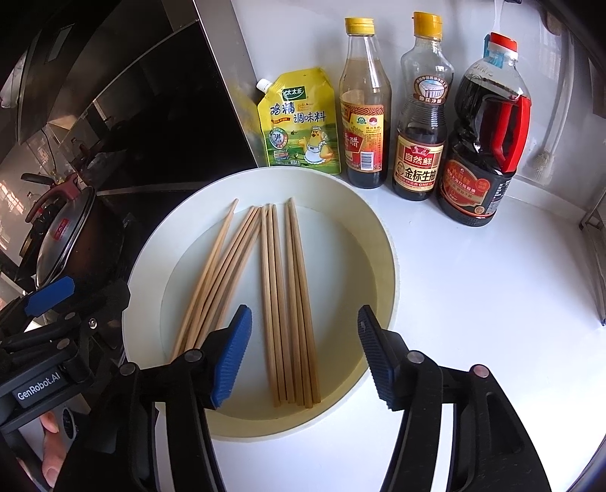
Find the depth of the spot at (325, 231).
a. 3.7 inches
b. 6.3 inches
c. 18.4 inches
d. 10.8 inches
Answer: d.
So how far away from us is the spot at (122, 356) in this picture?
a. 2.9 inches
b. 5.3 inches
c. 1.6 inches
d. 9.9 inches
Answer: d.
Give me the depth of the spot at (152, 306).
a. 41.7 inches
b. 86.8 inches
c. 9.6 inches
d. 20.0 inches
Answer: c.
How far off is the spot at (118, 306) from whoever took this picture?
a. 7.0 inches
b. 2.2 inches
c. 3.9 inches
Answer: c.
